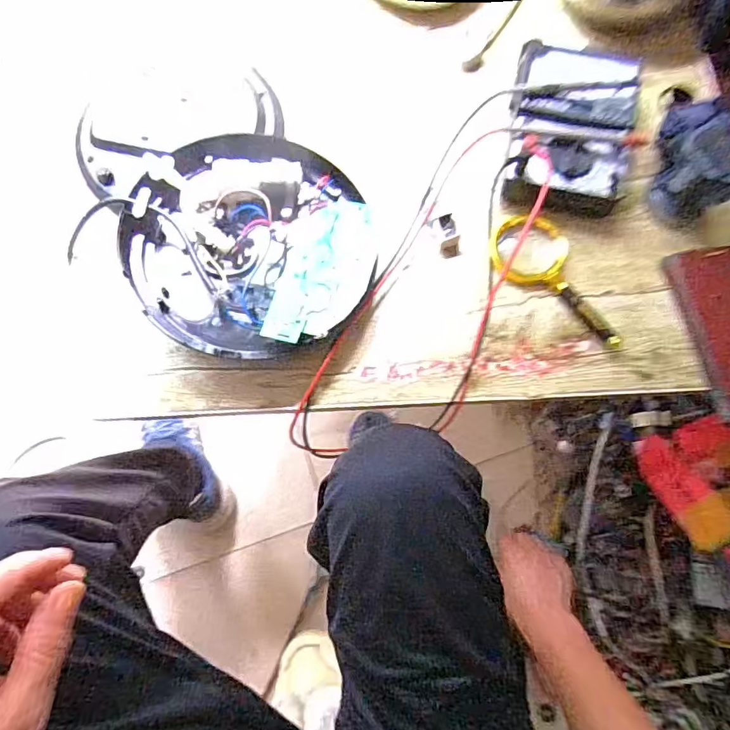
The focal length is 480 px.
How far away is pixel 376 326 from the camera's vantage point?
454 mm

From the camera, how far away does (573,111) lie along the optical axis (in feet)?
1.519

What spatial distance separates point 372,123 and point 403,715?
0.543 meters

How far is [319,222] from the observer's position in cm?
44.7

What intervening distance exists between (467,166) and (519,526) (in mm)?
625

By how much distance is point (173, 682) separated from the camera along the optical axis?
16.51 inches

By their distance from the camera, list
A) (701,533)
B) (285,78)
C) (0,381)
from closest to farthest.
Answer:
(285,78) < (701,533) < (0,381)

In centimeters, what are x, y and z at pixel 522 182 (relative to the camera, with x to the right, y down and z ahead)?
(14.6, -17.0, 44.9)

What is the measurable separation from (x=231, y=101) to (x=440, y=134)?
21.9cm

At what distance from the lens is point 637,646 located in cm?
71.6

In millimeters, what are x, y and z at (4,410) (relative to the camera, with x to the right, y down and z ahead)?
(-723, 92, 969)

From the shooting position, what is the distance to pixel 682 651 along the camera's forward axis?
686 millimetres

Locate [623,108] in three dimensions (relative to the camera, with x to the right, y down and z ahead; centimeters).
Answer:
(25.1, -24.9, 46.8)

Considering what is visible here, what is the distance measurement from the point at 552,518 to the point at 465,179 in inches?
24.12

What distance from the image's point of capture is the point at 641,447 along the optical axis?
2.365ft

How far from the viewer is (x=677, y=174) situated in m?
0.433

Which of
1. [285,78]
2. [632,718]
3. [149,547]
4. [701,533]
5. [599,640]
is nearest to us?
[632,718]

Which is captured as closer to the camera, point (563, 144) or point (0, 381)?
point (563, 144)

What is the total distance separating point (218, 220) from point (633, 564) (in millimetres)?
725

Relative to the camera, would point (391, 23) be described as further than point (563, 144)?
Yes

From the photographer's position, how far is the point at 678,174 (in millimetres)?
432

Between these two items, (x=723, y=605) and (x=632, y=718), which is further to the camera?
(x=723, y=605)

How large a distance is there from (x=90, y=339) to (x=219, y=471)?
1.474 feet
